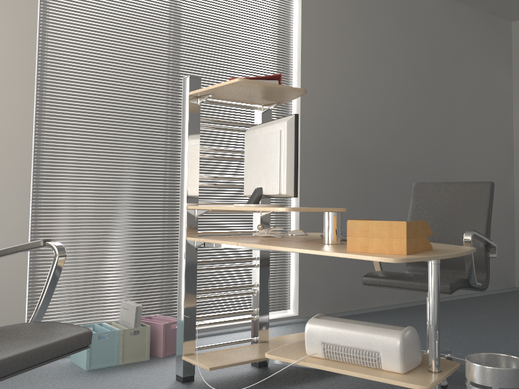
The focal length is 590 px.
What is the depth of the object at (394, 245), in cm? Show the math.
Endpoints: (347, 246), (431, 245)
Physical size ≈ 32.0 cm
Apparent size = √((431 − 347)² + (246 − 245)²) = 84 px
Depth = focal length × physical size / apparent size = 590 × 32.0 / 84 = 224.8 cm
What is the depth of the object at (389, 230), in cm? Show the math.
Endpoints: (347, 229), (431, 229)
Physical size ≈ 31.8 cm
Apparent size = 431 − 347 = 84 px
Depth = focal length × physical size / apparent size = 590 × 31.8 / 84 = 223.4 cm
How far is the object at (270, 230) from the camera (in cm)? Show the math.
Endpoints: (256, 227), (286, 232)
Physical size ≈ 15.9 cm
Apparent size = √((286 − 256)² + (232 − 227)²) = 30 px
Depth = focal length × physical size / apparent size = 590 × 15.9 / 30 = 312.7 cm
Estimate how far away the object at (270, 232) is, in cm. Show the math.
Endpoints: (257, 232), (286, 232)
Physical size ≈ 15.9 cm
Apparent size = 286 − 257 = 29 px
Depth = focal length × physical size / apparent size = 590 × 15.9 / 29 = 323.5 cm
